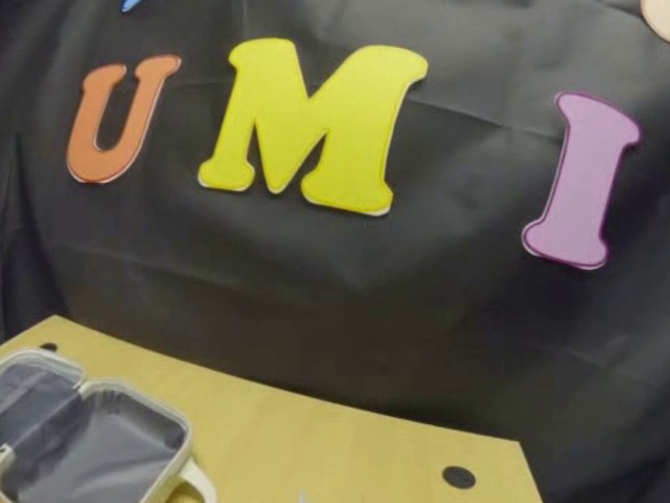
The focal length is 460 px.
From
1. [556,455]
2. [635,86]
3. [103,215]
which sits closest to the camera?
[635,86]

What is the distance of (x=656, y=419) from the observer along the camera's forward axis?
2.132 ft

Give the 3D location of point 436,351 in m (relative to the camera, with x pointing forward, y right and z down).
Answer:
(0.692, 0.165, 0.185)

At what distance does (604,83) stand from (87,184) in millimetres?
984

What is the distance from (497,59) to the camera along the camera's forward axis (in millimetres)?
621

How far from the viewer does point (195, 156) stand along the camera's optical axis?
0.742 m

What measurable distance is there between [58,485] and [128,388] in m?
0.194

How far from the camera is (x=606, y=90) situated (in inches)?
23.29

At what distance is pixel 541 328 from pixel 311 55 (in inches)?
25.52

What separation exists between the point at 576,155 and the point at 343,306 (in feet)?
1.503

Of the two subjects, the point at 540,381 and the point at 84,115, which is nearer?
the point at 540,381

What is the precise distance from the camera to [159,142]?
0.766 metres

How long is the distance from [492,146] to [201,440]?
0.645 m

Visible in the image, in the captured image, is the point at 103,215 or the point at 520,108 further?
the point at 103,215

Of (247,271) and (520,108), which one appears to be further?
(247,271)

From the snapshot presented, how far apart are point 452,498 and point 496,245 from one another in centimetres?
43.1

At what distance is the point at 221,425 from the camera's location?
0.612m

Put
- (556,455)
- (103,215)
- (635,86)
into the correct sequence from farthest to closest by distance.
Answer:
(103,215), (556,455), (635,86)

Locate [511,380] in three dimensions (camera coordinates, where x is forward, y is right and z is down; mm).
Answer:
(683, 303, 244)

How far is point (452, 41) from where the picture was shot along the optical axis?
63.4cm

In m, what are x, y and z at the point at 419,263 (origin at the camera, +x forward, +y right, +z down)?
(0.660, 0.126, 0.019)

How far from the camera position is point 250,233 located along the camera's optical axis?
0.716m

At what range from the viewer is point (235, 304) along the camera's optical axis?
744 millimetres
